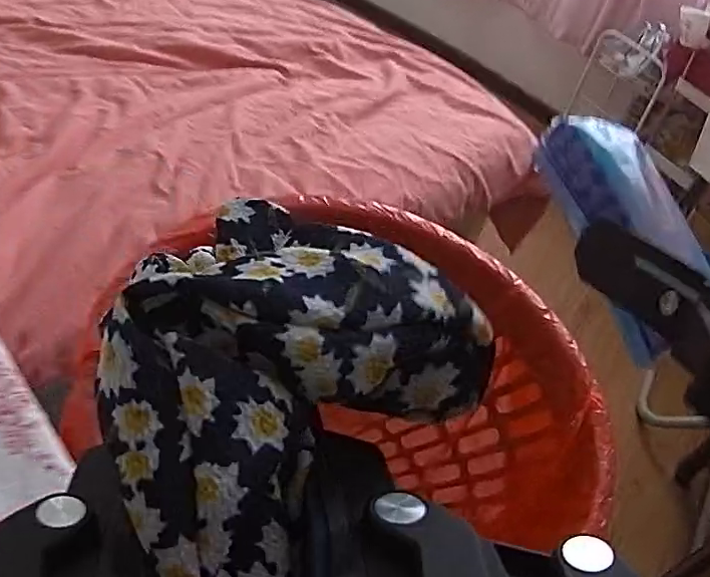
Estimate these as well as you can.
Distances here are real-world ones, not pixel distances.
1. Between the spot at pixel [148, 188] and the spot at pixel [364, 398], what's the distance?
about 67.4 cm
2. Quick check: how far is the spot at pixel [87, 85] from the spot at pixel [88, 434]?
about 79.3 cm
3. The spot at pixel [583, 44] — depth?
about 212.4 cm
4. Report the depth value at the spot at pixel [364, 398].
about 9.4 cm
